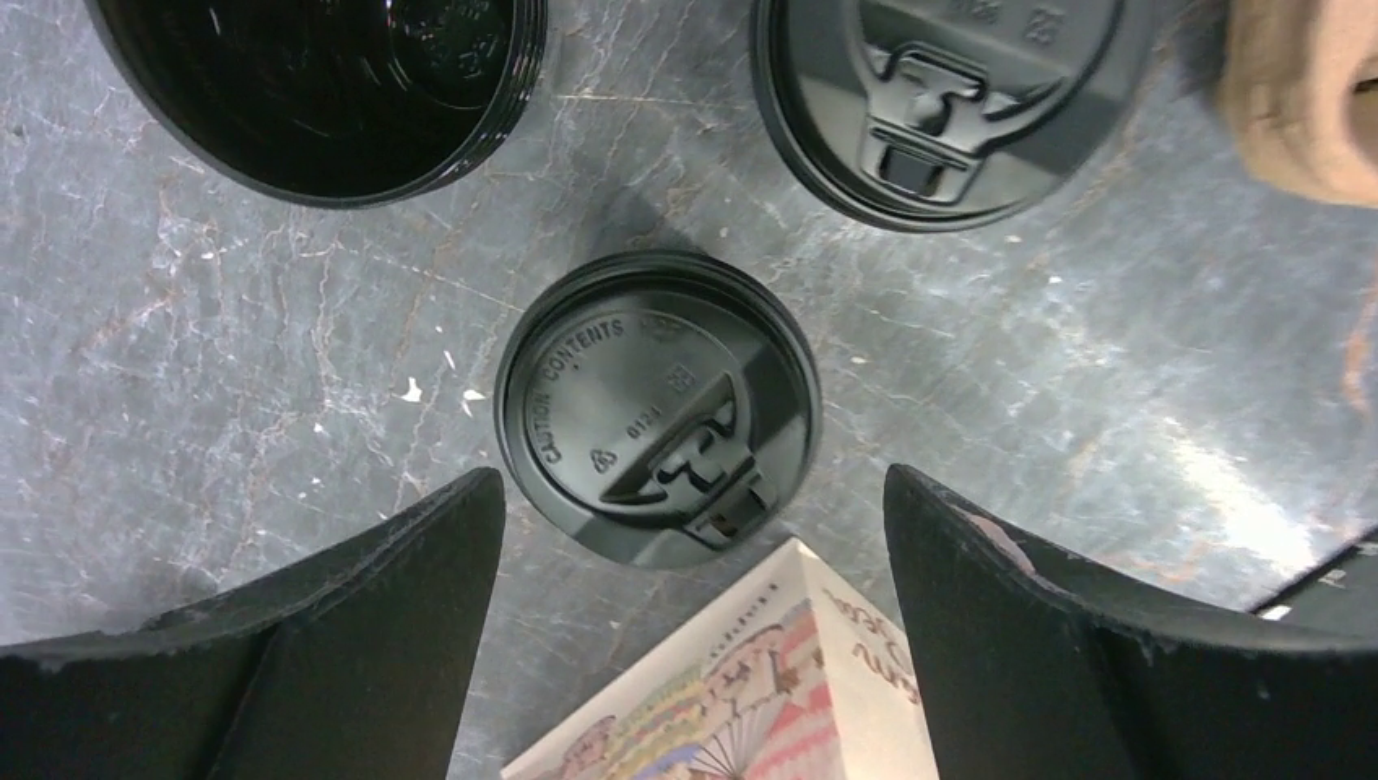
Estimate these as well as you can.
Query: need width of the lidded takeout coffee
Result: 8.5 cm
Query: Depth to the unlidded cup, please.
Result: 18.5 cm
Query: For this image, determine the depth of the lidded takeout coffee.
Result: 18.3 cm
